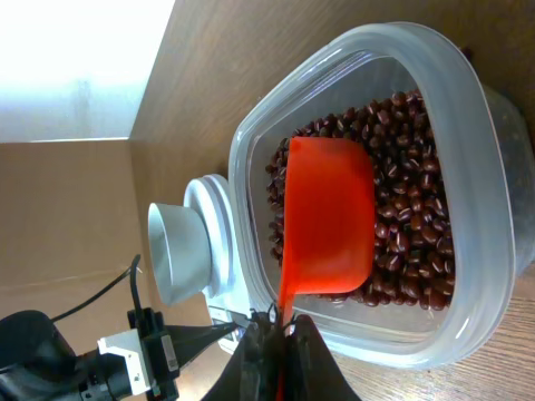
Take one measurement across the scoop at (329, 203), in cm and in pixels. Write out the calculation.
True span ≈ 5.6 cm
Edge pixels: (325, 292), (333, 140)
Span in the image = √((333 - 325)² + (292 - 140)²) = 152 px
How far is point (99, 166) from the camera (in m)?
1.133
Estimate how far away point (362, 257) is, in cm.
12.7
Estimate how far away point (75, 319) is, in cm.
104.7
